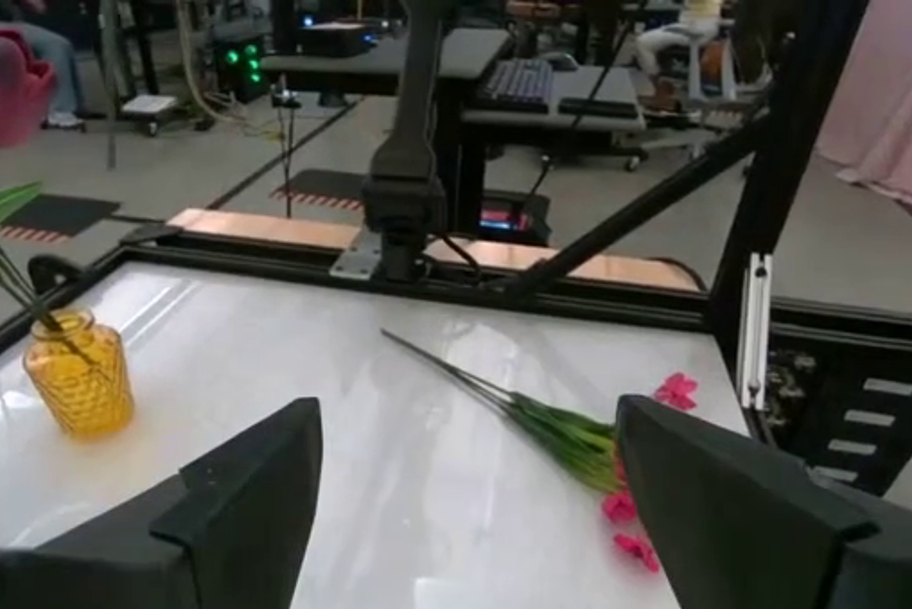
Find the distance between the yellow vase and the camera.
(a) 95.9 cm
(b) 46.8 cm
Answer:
(b) 46.8 cm
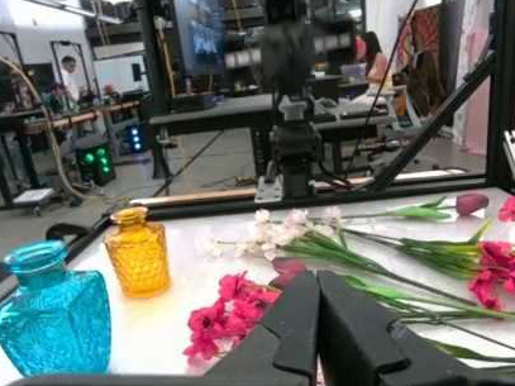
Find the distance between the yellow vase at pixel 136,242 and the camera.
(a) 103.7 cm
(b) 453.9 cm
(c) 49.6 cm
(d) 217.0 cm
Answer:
(c) 49.6 cm
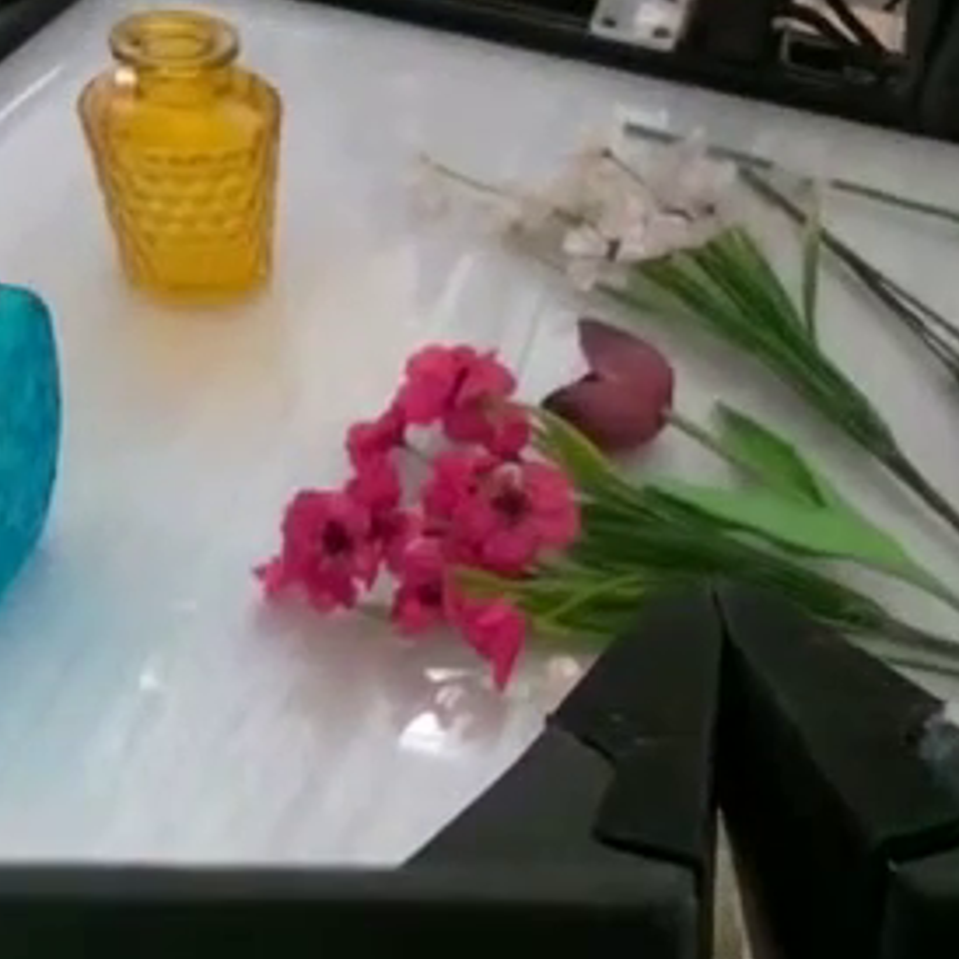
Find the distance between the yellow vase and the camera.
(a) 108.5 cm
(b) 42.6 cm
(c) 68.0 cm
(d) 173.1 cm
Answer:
(b) 42.6 cm
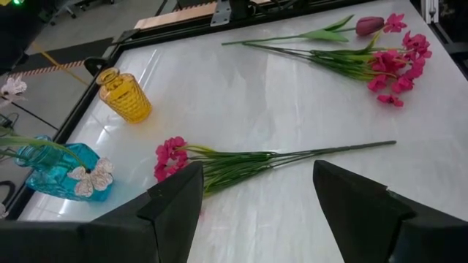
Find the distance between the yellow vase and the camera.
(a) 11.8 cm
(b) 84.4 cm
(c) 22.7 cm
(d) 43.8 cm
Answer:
(d) 43.8 cm
